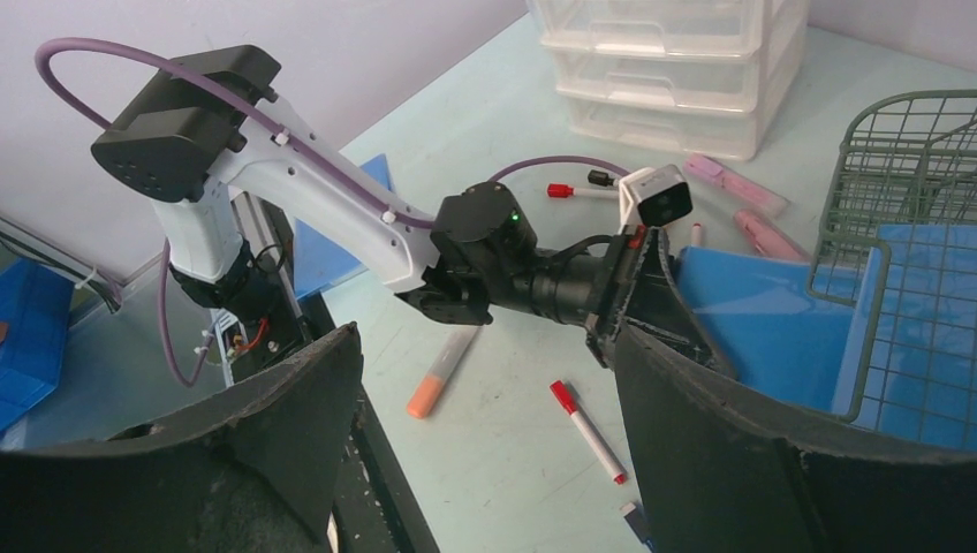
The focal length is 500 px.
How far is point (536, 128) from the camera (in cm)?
69.7
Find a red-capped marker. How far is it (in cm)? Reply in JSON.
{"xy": [561, 392], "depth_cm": 45.9}
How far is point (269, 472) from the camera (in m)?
0.084
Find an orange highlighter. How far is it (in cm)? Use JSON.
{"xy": [422, 402], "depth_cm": 50.4}
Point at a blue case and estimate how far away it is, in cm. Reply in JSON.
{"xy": [35, 290], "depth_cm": 84.7}
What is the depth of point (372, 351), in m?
0.586
